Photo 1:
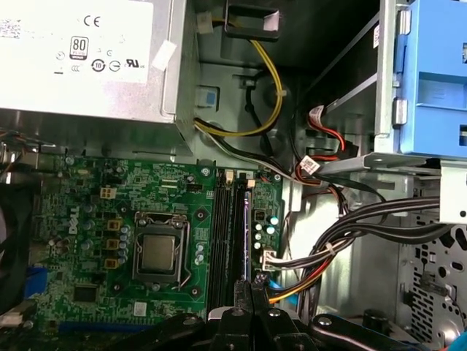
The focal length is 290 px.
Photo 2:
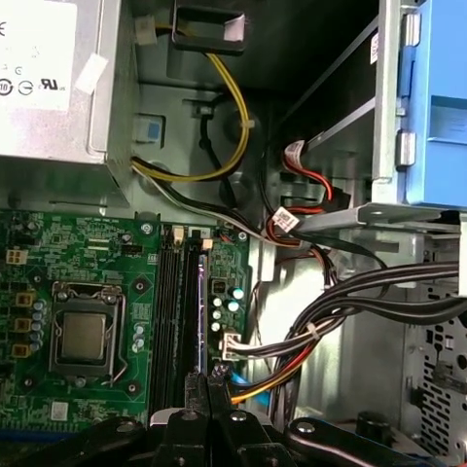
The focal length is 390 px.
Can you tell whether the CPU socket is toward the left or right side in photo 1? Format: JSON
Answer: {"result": "left"}
